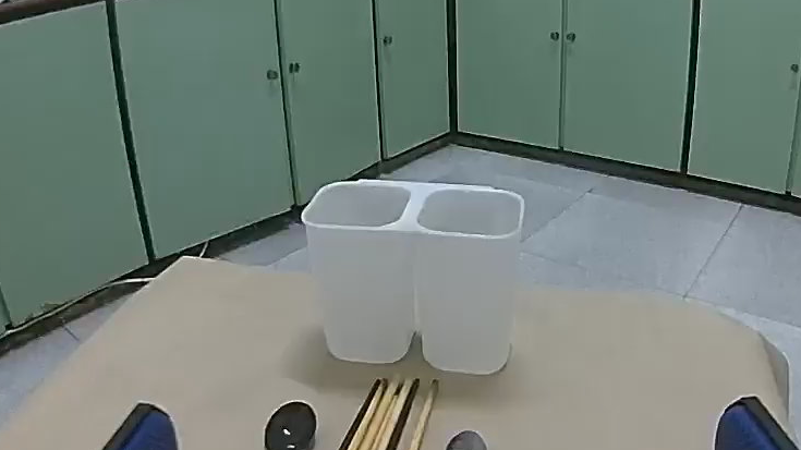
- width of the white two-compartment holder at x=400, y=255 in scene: 0.146 meters.
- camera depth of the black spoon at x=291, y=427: 0.419 meters.
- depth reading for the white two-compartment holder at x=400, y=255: 0.453 meters.
